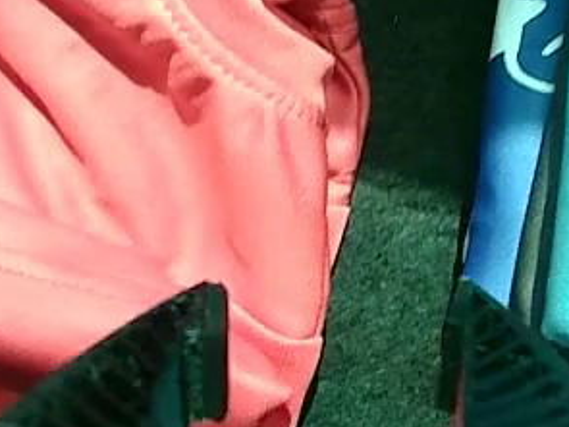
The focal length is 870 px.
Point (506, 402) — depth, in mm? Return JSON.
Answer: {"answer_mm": 108}
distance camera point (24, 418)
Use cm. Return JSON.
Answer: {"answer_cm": 10.1}
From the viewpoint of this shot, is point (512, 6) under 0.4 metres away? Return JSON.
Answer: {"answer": true}
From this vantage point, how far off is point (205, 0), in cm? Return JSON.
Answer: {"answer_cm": 22.3}
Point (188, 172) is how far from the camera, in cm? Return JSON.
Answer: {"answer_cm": 22.1}
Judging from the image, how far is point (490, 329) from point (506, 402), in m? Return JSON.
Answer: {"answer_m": 0.018}
